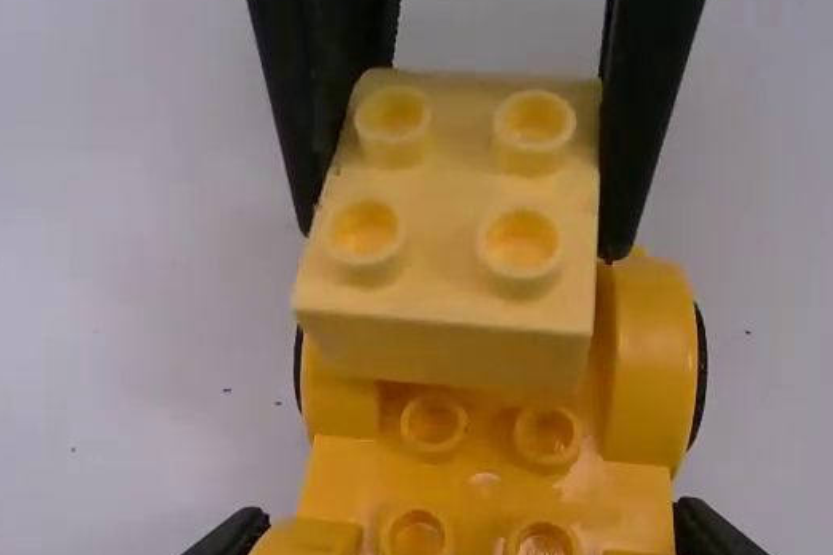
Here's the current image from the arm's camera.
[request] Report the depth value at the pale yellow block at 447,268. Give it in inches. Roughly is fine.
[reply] 3 inches.
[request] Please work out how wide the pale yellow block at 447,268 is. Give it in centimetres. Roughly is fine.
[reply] 3 centimetres.
